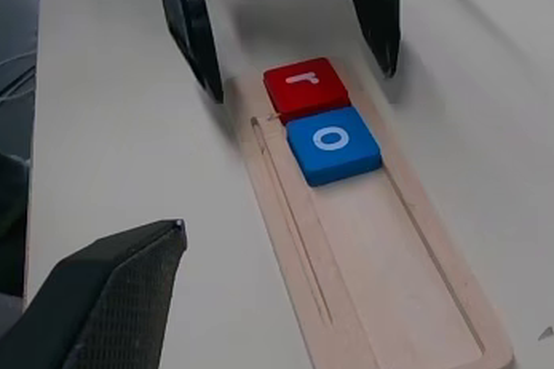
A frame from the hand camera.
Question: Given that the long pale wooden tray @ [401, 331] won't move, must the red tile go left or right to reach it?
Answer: Right.

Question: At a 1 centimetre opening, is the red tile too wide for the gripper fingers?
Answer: Yep.

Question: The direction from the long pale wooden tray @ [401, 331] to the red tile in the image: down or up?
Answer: Up.

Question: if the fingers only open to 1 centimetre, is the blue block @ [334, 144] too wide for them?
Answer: Yep.

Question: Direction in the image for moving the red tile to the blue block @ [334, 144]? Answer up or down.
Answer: Down.

